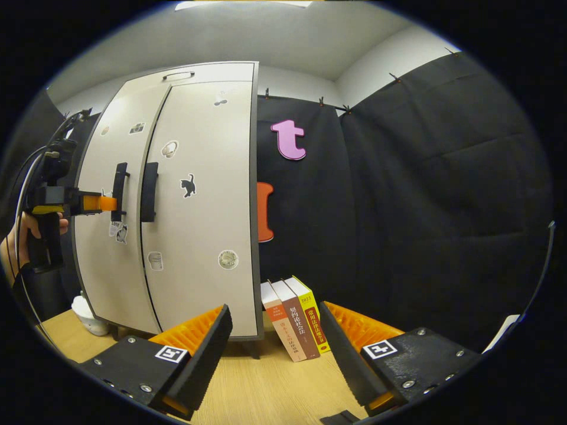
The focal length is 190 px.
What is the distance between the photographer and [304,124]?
3.241ft

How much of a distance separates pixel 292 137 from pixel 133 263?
940 millimetres

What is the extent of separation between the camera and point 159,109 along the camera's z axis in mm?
363

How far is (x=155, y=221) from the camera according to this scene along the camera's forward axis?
1.136 ft

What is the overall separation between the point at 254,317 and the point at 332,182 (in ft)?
2.707

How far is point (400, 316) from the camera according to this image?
0.635m

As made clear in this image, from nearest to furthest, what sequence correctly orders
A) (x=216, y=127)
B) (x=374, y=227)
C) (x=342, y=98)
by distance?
(x=216, y=127) < (x=374, y=227) < (x=342, y=98)

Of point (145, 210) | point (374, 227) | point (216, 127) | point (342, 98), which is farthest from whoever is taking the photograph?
point (342, 98)

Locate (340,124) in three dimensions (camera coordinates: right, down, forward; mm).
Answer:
(381, -655, 1071)

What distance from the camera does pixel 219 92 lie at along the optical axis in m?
0.411

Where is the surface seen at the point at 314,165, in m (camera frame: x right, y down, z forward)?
(0.166, -0.282, 0.962)

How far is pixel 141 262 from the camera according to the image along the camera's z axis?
327 mm

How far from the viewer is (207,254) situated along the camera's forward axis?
0.370 meters

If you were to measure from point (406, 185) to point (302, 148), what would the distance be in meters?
0.570

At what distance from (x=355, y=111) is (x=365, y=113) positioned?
0.110m

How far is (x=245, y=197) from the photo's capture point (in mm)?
401

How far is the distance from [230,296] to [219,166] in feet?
1.090

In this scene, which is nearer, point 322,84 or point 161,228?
point 161,228

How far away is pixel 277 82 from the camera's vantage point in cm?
142.5

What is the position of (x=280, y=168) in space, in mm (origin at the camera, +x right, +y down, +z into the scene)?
(-11, -249, 916)

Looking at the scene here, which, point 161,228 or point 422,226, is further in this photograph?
point 422,226

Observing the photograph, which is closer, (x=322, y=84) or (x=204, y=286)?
(x=204, y=286)

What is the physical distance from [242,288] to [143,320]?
0.998 feet
